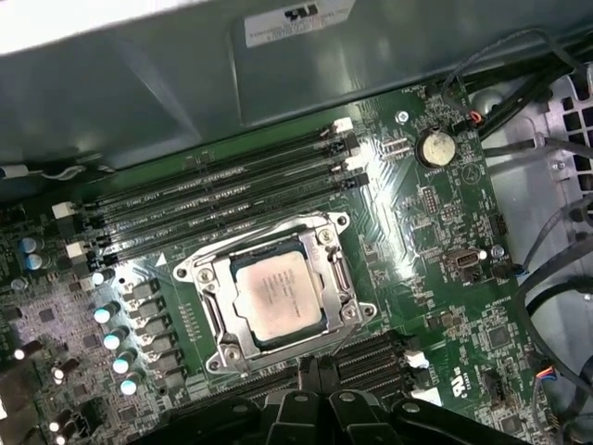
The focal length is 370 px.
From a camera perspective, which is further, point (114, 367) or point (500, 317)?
point (500, 317)

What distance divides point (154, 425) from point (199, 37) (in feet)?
0.677

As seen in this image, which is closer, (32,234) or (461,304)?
(32,234)

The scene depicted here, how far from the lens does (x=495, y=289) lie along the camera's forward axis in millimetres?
228

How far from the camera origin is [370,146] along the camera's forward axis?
0.701ft

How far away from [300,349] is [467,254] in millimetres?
110

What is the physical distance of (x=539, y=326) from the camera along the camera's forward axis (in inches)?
9.70

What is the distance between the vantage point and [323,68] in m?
0.144

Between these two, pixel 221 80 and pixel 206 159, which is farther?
pixel 206 159

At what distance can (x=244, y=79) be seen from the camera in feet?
0.422

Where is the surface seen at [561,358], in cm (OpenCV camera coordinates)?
(18.3, 9.0, 25.0)

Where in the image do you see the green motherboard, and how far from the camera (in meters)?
[435,279], 0.222 meters

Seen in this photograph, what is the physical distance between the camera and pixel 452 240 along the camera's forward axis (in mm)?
223

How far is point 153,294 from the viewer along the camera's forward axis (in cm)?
20.0

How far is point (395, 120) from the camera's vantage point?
0.215 m

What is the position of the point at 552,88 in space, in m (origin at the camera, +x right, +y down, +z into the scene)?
(0.166, -0.089, 0.233)

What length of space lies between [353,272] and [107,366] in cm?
14.8

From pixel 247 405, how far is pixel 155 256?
0.412 ft

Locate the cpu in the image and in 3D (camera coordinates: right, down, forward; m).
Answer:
(279, 295), at (-0.009, 0.037, 0.203)
